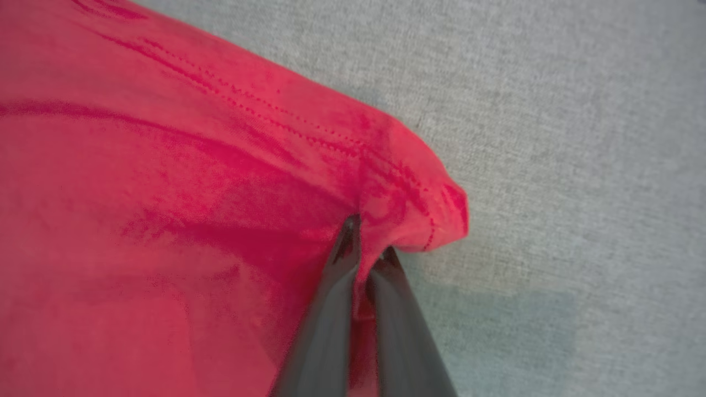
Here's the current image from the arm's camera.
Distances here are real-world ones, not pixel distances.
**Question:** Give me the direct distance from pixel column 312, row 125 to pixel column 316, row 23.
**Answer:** 1.2 in.

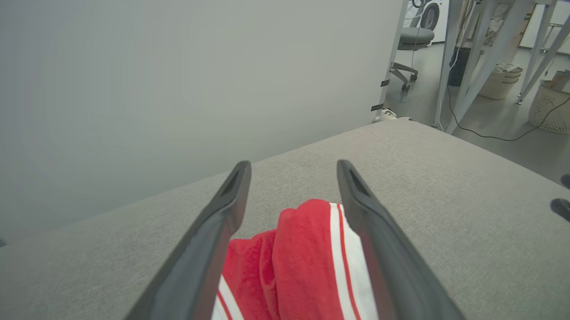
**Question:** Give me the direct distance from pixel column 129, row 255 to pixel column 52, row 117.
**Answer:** 14.8 in.

